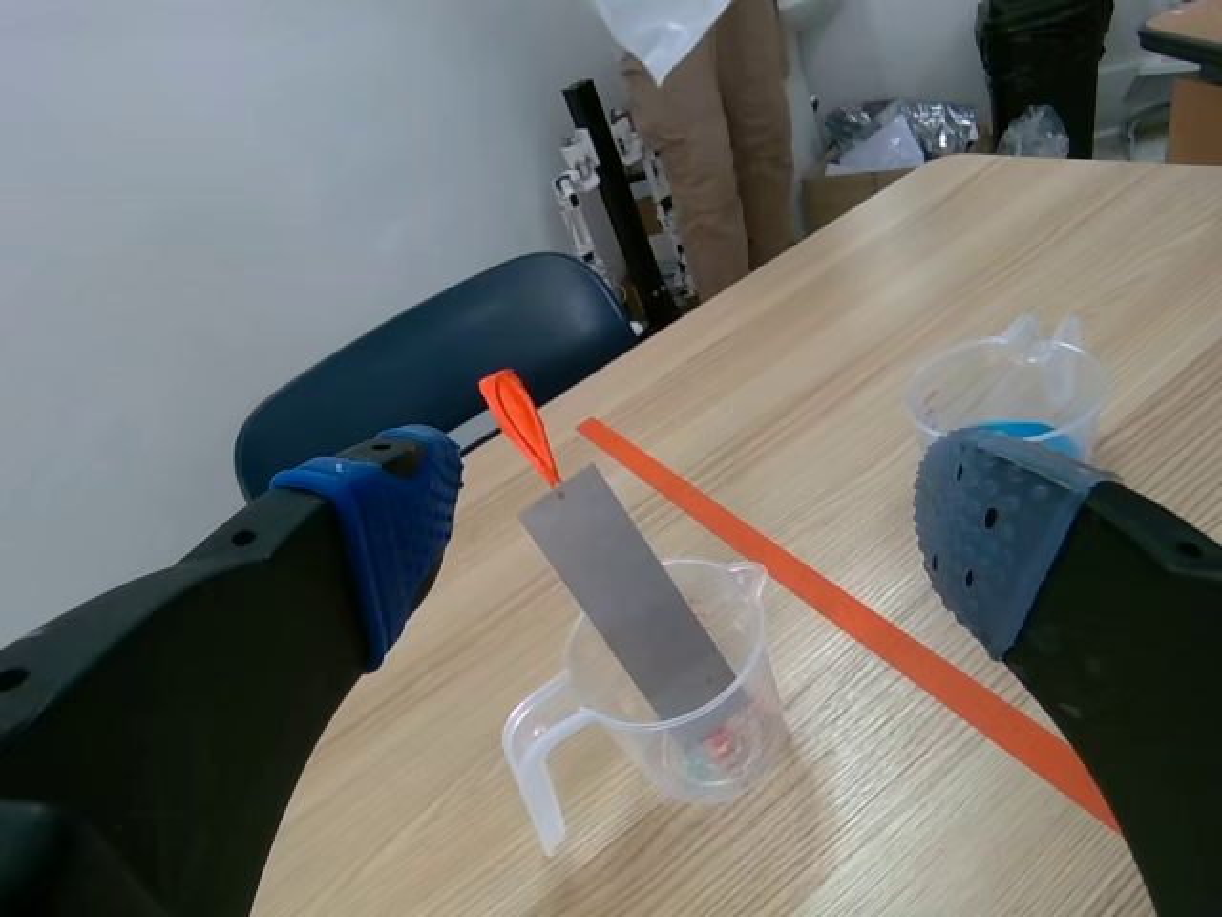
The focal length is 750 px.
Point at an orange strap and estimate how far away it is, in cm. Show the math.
Pixel: (503, 390)
Opposite edges: (495, 372), (551, 485)
Size in the image = √((551 - 495)² + (485 - 372)²) = 126 px
Real size ≈ 5.6 cm
Depth = focal length · real size / size in the image = 750 · 5.6 / 126 = 33.3 cm
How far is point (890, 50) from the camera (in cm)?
211.4
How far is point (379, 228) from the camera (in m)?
1.347
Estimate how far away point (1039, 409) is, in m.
0.415
